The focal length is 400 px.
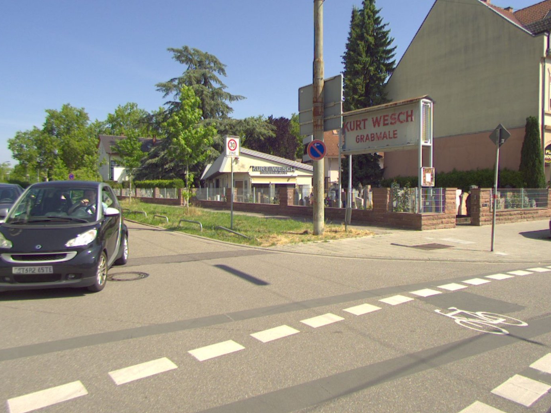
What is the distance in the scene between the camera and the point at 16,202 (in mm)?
5672

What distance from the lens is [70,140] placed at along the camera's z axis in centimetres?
7512

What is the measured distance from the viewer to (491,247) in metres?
10.3

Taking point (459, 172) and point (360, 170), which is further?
point (360, 170)

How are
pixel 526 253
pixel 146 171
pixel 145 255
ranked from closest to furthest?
pixel 145 255 → pixel 526 253 → pixel 146 171

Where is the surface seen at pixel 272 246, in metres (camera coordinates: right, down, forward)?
(-0.08, 0.95, 9.92)

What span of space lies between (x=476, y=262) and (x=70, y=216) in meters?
7.53

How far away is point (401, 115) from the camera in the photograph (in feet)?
50.2

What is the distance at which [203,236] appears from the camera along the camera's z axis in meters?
11.8

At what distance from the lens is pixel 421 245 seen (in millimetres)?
10535

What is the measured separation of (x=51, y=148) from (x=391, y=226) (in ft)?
257

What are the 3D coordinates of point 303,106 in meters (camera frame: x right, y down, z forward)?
(0.90, -3.08, 12.68)

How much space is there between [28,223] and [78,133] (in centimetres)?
8190

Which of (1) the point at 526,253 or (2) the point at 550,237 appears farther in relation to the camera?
(2) the point at 550,237

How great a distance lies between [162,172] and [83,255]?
192 ft

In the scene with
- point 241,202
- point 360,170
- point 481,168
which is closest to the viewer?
point 241,202

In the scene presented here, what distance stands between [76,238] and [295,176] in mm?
24255

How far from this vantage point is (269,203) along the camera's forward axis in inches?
832

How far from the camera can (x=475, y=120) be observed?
27639mm

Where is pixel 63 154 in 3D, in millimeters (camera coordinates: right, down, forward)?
(-41480, -9895, 76105)

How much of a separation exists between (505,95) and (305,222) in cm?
1890

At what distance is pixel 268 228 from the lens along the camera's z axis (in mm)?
13365

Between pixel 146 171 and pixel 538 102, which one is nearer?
pixel 538 102
